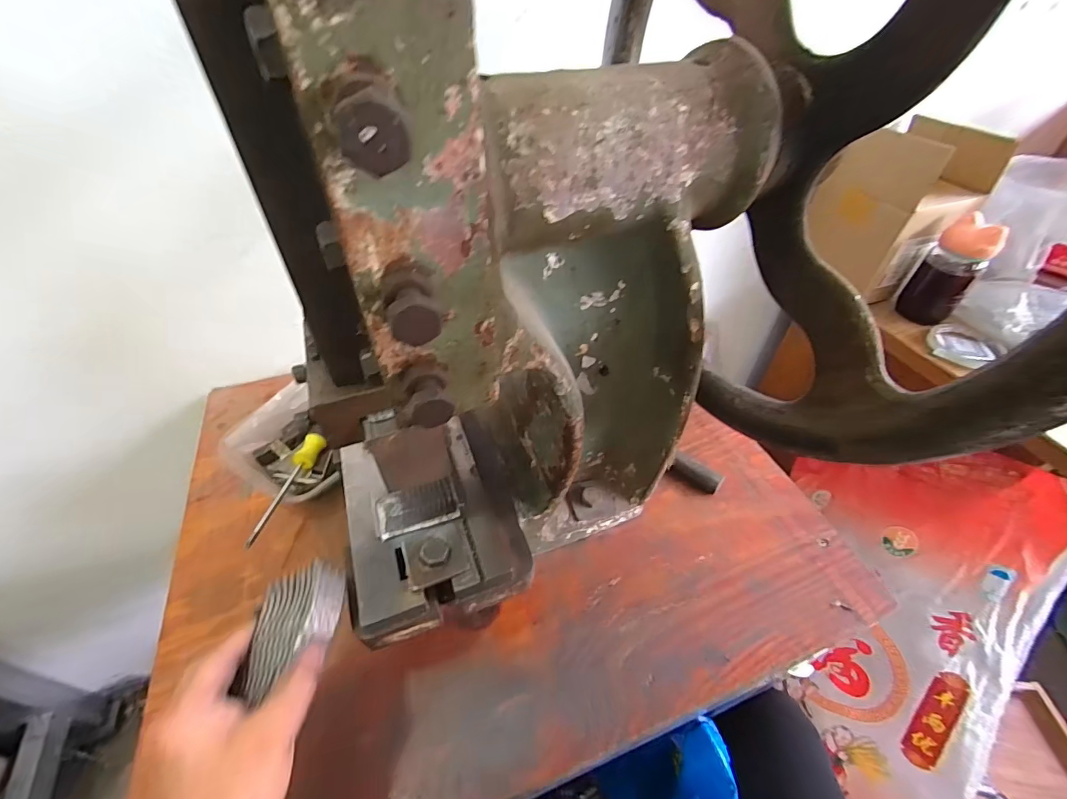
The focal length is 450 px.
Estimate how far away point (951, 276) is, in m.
0.60
